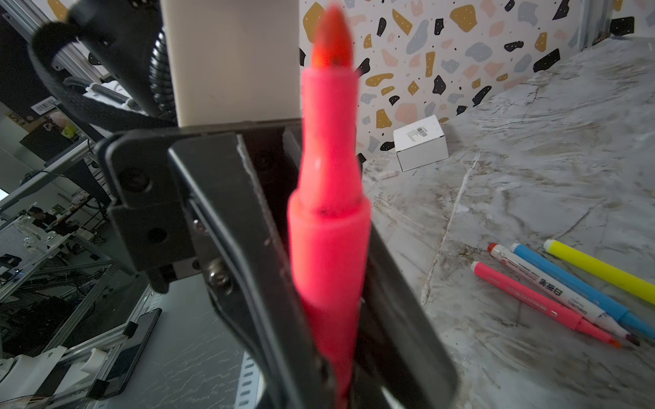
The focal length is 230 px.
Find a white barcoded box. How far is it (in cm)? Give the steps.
Location: (419, 139)
Edge pixels: (413, 122), (426, 164)
Apparent span = sqrt((426 - 413)^2 + (164 - 122)^2) = 44 px
Actual span: about 9.5 cm
Depth = focal length * actual span / apparent span = 230 * 9.5 / 44 = 49.7 cm
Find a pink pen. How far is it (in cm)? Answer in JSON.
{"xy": [567, 317], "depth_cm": 21.8}
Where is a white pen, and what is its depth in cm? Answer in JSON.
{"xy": [547, 283], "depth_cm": 24.1}
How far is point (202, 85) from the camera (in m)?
0.08
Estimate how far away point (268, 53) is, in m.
0.09
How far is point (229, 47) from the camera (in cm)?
8.0
